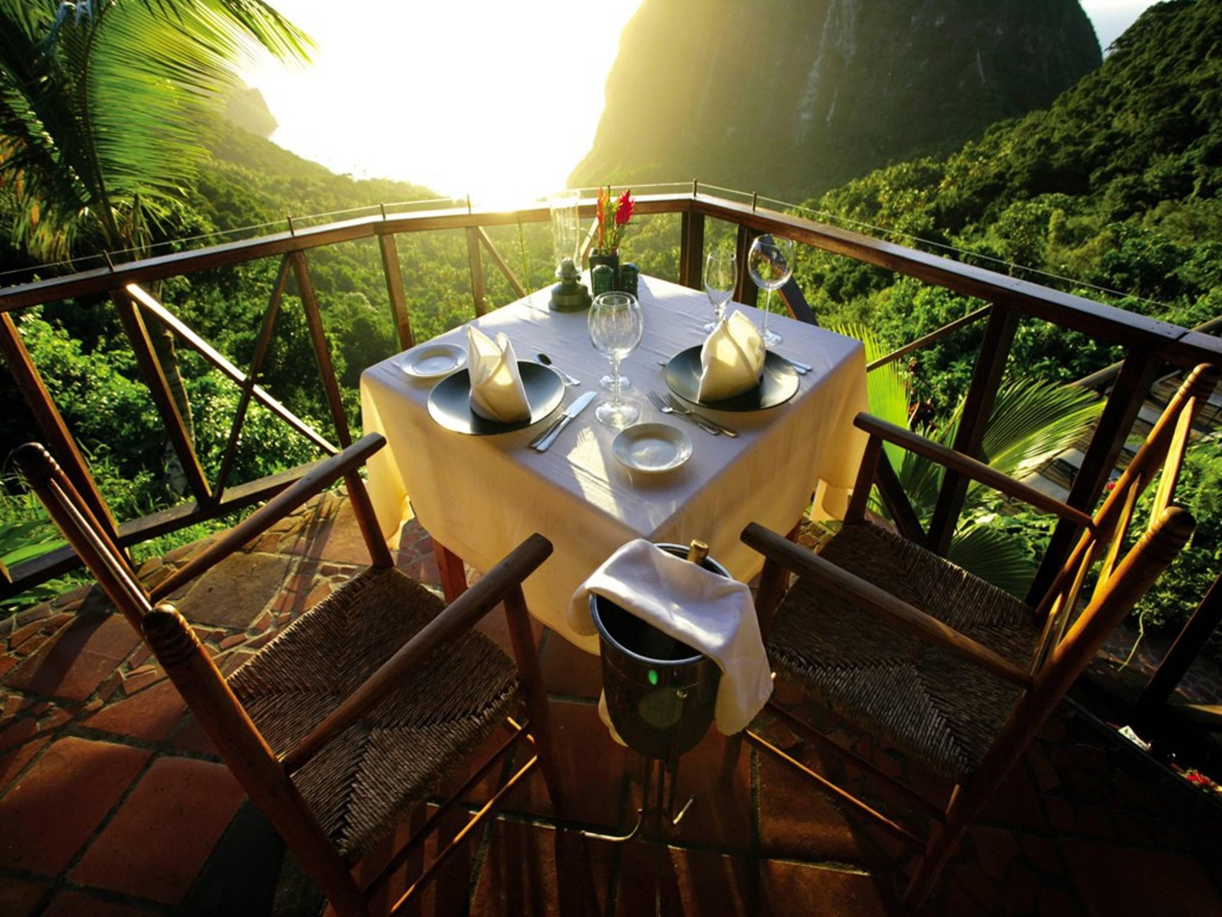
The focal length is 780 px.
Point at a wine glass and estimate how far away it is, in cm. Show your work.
Position in the image: (616, 346)
Edges: (615, 292), (617, 427)
Size in the image = √((617 - 615)² + (427 - 292)²) = 135 px
True size ≈ 23.2 cm
Depth = focal length · true size / size in the image = 780 · 23.2 / 135 = 134.0 cm
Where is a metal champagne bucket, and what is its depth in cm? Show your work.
Position in the image: (654, 679)
Edges: (659, 544), (673, 764)
Size in the image = √((673 - 659)² + (764 - 544)²) = 220 px
True size ≈ 29.8 cm
Depth = focal length · true size / size in the image = 780 · 29.8 / 220 = 105.7 cm
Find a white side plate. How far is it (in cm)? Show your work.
Position in the image: (652, 447)
Edges: (611, 447), (690, 447)
Size in the image = 690 - 611 = 79 px
True size ≈ 13.2 cm
Depth = focal length · true size / size in the image = 780 · 13.2 / 79 = 130.3 cm
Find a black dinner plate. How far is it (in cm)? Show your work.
Position in the image: (478, 426)
Edges: (429, 411), (564, 389)
Size in the image = √((564 - 429)² + (411 - 389)²) = 137 px
True size ≈ 25.1 cm
Depth = focal length · true size / size in the image = 780 · 25.1 / 137 = 142.9 cm
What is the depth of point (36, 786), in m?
1.580
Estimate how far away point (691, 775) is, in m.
1.584
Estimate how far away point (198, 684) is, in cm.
85.6
